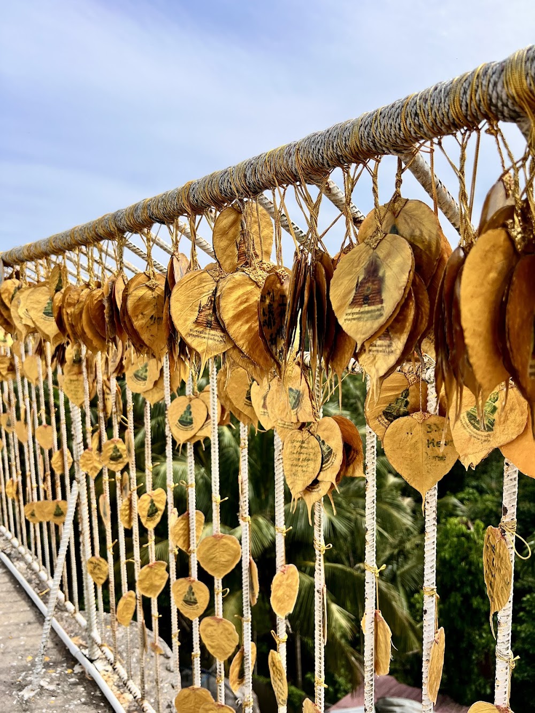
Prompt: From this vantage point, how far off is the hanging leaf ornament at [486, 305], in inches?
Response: approx. 28.2 in

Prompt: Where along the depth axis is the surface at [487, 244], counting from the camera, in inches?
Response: approx. 28.1 in

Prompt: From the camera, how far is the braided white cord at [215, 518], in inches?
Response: approx. 52.2 in

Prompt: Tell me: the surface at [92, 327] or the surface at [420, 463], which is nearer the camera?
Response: the surface at [420, 463]

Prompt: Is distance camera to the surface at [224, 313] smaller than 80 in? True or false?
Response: true

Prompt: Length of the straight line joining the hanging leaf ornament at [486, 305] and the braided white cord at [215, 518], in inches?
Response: approx. 27.9 in

